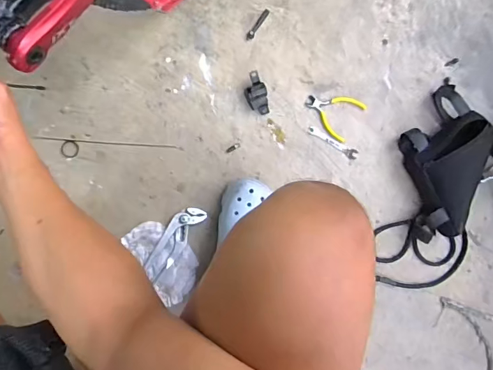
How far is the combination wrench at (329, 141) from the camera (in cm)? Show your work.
Edges: (307, 129), (357, 157)
Physical size parallel to the image plane ≈ 11.7 cm
Size in the image = sqrt((357 - 307)^2 + (157 - 129)^2) = 57 px
Focal length ≈ 410 px
Depth = focal length * physical size / size in the image = 410 * 11.7 / 57 = 84.2 cm
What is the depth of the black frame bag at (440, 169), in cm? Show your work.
Edges: (462, 98), (421, 222)
Physical size parallel to the image plane ≈ 26.3 cm
Size in the image = sqrt((462 - 421)^2 + (222 - 98)^2) = 131 px
Depth = focal length * physical size / size in the image = 410 * 26.3 / 131 = 82.3 cm
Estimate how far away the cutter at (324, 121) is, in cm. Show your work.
Edges: (305, 102), (366, 108)
Physical size parallel to the image plane ≈ 12.7 cm
Size in the image = sqrt((366 - 305)^2 + (108 - 102)^2) = 61 px
Depth = focal length * physical size / size in the image = 410 * 12.7 / 61 = 85.4 cm
